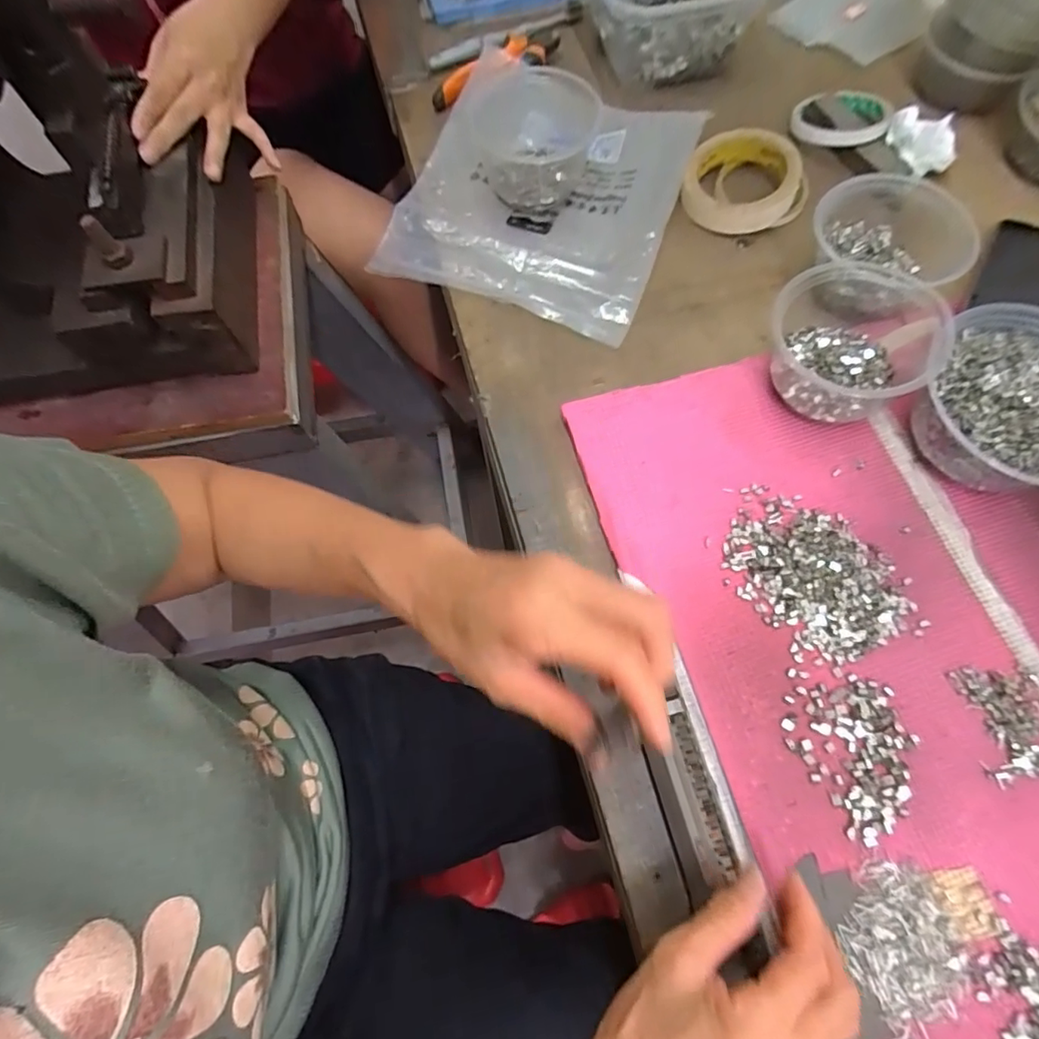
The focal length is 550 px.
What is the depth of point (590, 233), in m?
0.484
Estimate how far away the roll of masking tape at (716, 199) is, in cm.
49.8
